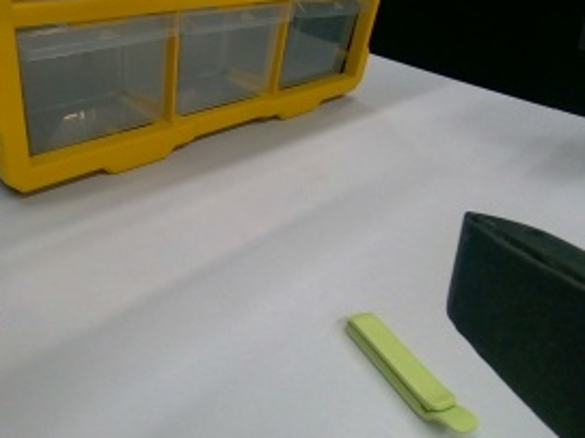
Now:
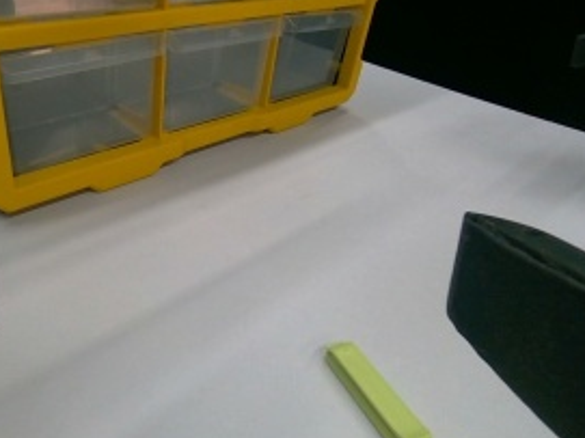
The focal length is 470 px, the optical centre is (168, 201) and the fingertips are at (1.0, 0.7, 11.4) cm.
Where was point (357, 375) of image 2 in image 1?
[378, 343]
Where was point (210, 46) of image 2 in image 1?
[222, 28]
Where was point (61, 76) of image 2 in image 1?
[77, 55]
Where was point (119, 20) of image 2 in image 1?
[135, 0]
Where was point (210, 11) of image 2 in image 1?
out of view
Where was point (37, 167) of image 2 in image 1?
[52, 147]
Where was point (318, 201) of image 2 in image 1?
[329, 183]
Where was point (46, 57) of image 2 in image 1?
[62, 35]
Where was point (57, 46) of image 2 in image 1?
[73, 24]
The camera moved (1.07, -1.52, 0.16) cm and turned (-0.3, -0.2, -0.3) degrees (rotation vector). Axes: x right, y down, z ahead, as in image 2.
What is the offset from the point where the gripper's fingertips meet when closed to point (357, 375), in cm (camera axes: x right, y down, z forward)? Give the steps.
In image 1: (378, 343)
Lens distortion: small
With the camera's turn undone = (378, 343) rotated by (0.3, 0.2, 0.3) degrees = (379, 342)
Shift in y = 342 - 375 = -33 px
Pixels from centre = 342 - 201 = 141 px
Depth = (focal length * move down - pixels from centre * move ahead) / shift = (470 * (-1.52) - 141 * 0.16) / (-33) = (-714.4 - 22.56) / (-33) = -736.96 / (-33) = 22.3 cm
Right of the camera = (x - centre x) * depth / focal length = (357 - 168) * 22.3 / 470 = 9.0 cm
Down from the camera = (y - centre y) * depth / focal length = (375 - 201) * 22.3 / 470 = 8.3 cm
From the fingertips = (right, down, depth) - fingertips = (9.0, 8.3, 22.3) - (1.0, 0.7, 11.4) = (8.0, 7.6, 10.9) cm
Is that point where the fingertips would close? no
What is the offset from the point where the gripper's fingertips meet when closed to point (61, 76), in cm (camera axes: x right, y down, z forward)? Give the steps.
In image 1: (77, 55)
Lens distortion: small
With the camera's turn undone = (77, 55) rotated by (0.3, 0.2, 0.3) degrees = (79, 52)
Shift in y = 52 - 76 = -24 px
Pixels from centre = 52 - 201 = -149 px
Depth = (focal length * move down - pixels from centre * move ahead) / shift = (470 * (-1.52) - (-149) * 0.16) / (-24) = (-714.4 - (-23.84)) / (-24) = -690.56 / (-24) = 28.8 cm
Right of the camera = (x - centre x) * depth / focal length = (61 - 168) * 28.8 / 470 = -6.6 cm
Down from the camera = (y - centre y) * depth / focal length = (76 - 201) * 28.8 / 470 = -7.7 cm
From the fingertips = (right, down, depth) - fingertips = (-6.6, -7.7, 28.8) - (1.0, 0.7, 11.4) = (-7.6, -8.4, 17.4) cm
Is that point where the fingertips would close? no
